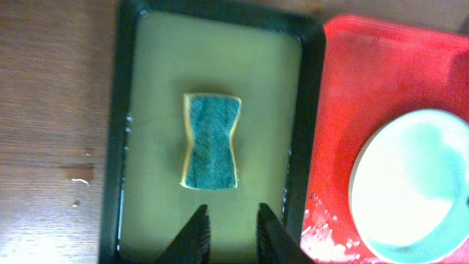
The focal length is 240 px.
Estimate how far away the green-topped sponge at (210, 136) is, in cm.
23.2
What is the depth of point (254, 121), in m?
0.260
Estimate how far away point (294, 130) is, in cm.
26.6
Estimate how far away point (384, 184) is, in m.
0.293
